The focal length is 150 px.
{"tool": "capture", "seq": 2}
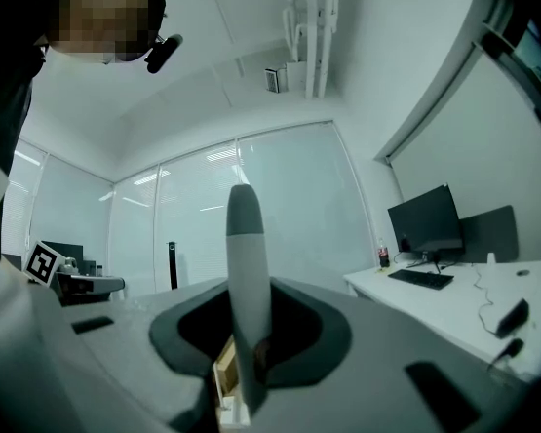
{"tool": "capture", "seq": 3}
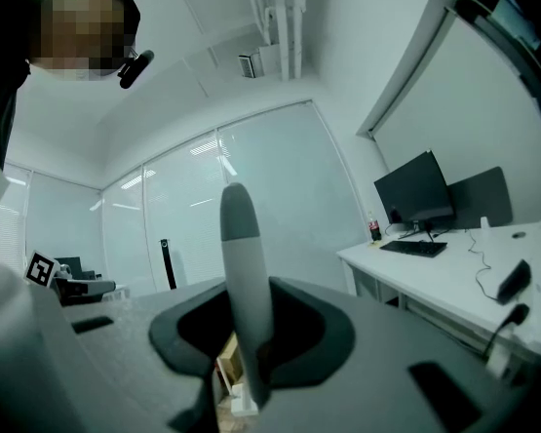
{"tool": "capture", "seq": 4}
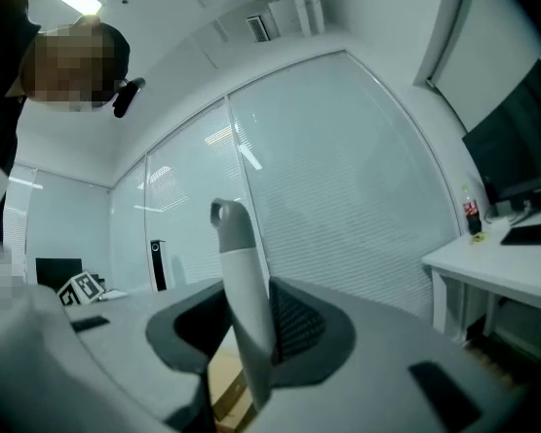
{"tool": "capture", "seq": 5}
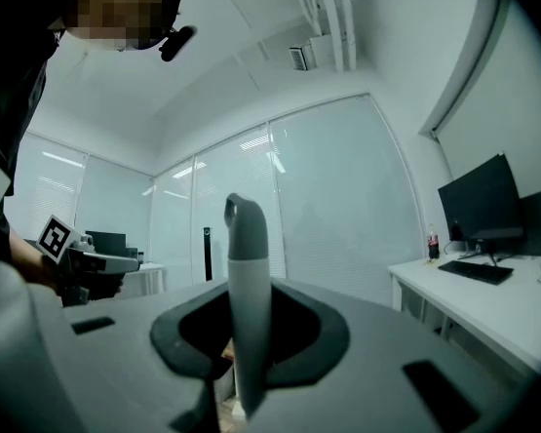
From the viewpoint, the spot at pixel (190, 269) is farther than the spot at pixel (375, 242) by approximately 64 centimetres.
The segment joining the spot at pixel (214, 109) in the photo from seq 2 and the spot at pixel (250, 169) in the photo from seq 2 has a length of 116 centimetres.
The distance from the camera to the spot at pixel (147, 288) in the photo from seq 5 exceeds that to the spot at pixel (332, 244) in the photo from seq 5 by 72 centimetres.
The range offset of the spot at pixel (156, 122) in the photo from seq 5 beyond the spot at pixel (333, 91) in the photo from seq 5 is 97 centimetres.
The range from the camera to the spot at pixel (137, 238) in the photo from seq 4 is 121 centimetres.
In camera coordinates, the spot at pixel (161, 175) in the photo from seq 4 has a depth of 117 centimetres.
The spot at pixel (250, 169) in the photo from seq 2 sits 147 centimetres from the camera.
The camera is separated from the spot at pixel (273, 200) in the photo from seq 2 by 139 centimetres.
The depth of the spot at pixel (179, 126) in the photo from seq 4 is 116 centimetres.
